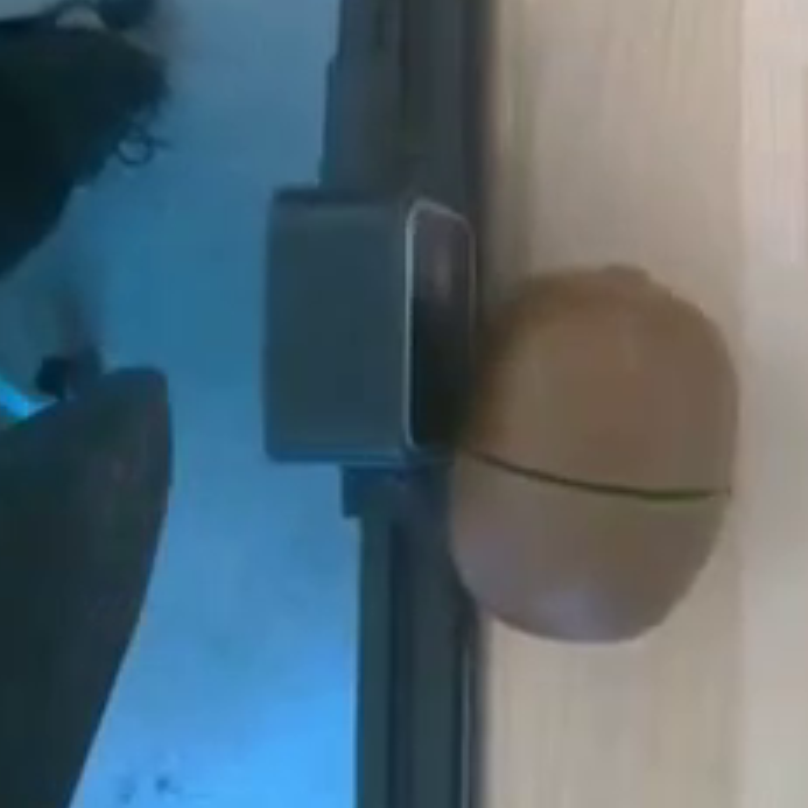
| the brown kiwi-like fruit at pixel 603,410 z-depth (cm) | 18.4 |
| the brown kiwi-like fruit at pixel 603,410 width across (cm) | 4.5 |
